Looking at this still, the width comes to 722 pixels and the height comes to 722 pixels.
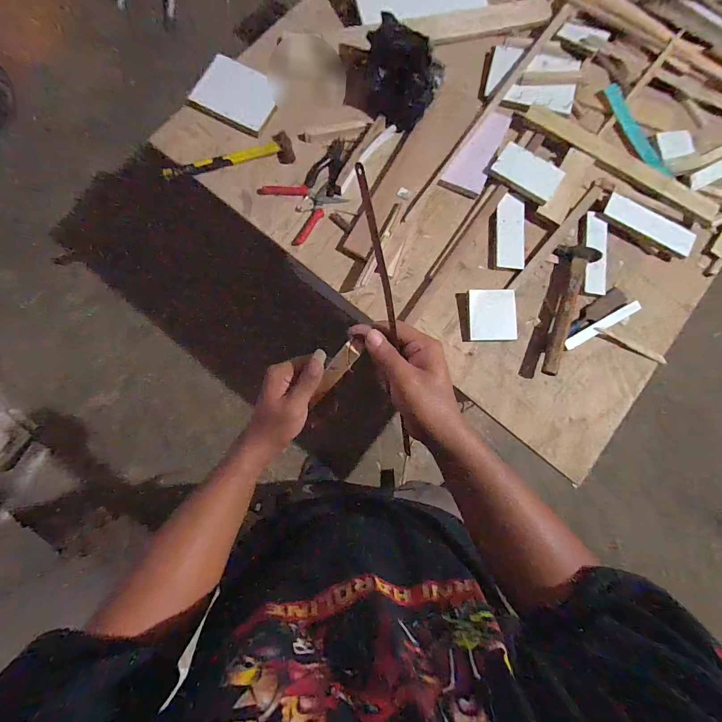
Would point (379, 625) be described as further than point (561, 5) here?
No

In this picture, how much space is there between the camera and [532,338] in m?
0.765

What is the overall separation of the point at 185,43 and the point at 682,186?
4.150ft

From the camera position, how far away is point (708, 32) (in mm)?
895

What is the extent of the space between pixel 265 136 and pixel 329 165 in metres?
0.163

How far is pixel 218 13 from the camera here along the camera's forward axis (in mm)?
900

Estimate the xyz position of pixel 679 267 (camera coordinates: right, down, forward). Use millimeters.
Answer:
(716, -210, 804)

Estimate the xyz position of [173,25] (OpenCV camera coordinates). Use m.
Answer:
(-0.474, -0.847, 0.903)

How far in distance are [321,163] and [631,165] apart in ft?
2.386

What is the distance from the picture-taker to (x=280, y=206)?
2.602 ft

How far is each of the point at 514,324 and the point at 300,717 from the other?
71.5 centimetres

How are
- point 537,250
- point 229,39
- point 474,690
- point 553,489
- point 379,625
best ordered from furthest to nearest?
point 229,39, point 537,250, point 553,489, point 379,625, point 474,690

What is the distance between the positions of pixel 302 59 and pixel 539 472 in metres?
1.051

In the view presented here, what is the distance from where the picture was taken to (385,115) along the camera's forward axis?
2.666ft

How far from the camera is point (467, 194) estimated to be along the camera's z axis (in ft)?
2.676

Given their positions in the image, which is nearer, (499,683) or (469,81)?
(499,683)

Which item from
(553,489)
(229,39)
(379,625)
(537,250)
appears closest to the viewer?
(379,625)

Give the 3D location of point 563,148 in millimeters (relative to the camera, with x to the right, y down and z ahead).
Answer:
(461, -484, 815)

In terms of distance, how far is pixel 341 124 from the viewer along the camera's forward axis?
814 millimetres

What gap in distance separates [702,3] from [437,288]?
1015mm

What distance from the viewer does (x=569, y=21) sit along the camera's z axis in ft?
2.851

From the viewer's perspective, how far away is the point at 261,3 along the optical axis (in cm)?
89.7

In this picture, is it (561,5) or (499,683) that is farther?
(561,5)
